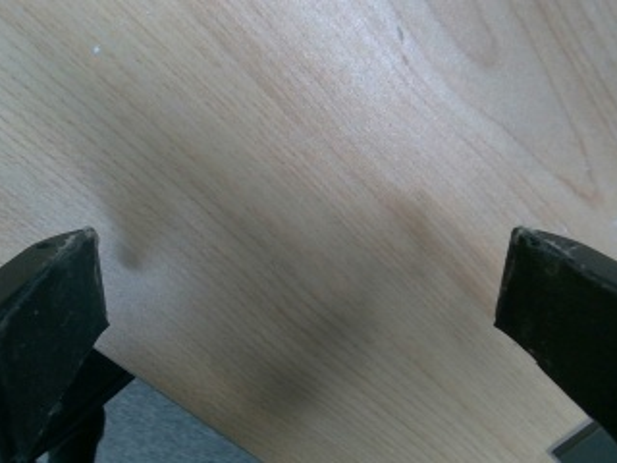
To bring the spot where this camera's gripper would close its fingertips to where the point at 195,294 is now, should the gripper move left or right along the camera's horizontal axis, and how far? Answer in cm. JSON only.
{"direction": "left", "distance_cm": 3.1}

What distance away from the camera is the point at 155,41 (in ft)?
0.303

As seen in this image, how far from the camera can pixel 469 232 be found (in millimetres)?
118

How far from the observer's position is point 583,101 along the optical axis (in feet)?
0.367

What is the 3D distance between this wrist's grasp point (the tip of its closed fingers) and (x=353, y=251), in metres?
0.012

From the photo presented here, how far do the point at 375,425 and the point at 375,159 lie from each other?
3.21 inches

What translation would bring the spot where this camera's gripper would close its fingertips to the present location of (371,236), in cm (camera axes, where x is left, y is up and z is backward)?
(-1.6, 0.5, -0.1)

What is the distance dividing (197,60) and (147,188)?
0.033 m

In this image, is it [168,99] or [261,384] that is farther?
[261,384]

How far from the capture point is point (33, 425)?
6.4cm

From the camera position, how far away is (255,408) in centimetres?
12.4

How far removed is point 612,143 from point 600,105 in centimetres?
1.1

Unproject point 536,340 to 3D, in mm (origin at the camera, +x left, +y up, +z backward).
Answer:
(-44, -21, -84)

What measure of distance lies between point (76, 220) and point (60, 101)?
0.029 m

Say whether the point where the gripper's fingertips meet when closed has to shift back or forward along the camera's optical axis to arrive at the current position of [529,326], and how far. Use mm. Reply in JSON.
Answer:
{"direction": "back", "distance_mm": 28}

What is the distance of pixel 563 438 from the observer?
0.142 meters

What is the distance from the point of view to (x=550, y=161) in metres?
0.116

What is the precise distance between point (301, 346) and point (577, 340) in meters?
0.067

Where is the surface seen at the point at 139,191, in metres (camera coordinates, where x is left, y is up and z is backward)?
(0.042, 0.010, -0.101)

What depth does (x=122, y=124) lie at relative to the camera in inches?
3.79

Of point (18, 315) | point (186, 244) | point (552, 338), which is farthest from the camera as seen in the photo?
point (186, 244)

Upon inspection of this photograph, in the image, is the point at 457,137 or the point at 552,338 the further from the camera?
the point at 457,137

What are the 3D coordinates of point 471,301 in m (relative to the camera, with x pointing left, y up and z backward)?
(-0.046, -0.020, -0.124)

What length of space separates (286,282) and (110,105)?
0.204ft

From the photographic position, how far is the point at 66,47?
0.295ft

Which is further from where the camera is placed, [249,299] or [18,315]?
[249,299]

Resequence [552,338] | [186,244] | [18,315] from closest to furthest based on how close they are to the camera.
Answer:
[18,315]
[552,338]
[186,244]
